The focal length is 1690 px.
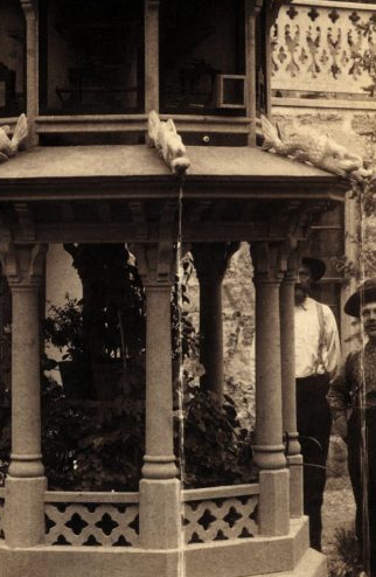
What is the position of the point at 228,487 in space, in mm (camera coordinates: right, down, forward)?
(158, 782, 6746)

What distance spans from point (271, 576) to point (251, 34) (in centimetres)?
217

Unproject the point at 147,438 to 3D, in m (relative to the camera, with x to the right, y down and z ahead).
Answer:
(-0.16, 0.57, 6.55)

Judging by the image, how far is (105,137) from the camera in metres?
6.64

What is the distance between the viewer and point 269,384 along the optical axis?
6938mm

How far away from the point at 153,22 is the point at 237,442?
1800 mm

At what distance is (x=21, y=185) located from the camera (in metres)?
6.35

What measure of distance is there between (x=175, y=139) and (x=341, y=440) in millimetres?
9812

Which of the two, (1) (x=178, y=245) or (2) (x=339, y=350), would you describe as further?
(2) (x=339, y=350)

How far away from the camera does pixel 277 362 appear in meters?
6.96

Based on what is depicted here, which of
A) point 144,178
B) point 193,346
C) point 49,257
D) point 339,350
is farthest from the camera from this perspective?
point 49,257

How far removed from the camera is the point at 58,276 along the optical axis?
13.8 metres

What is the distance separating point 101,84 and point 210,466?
1601 mm

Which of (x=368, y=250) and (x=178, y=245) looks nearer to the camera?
(x=178, y=245)

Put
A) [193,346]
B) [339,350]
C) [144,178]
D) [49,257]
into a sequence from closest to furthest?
[144,178]
[193,346]
[339,350]
[49,257]

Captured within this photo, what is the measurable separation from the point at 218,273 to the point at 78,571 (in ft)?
5.42

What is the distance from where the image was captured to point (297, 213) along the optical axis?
6836 millimetres

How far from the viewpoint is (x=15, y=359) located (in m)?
6.61

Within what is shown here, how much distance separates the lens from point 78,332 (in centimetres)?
716

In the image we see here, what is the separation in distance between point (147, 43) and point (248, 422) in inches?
316

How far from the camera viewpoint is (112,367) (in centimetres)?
703

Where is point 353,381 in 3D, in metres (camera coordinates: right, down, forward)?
(0.90, 0.50, 9.29)

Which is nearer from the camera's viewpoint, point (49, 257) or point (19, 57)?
point (19, 57)
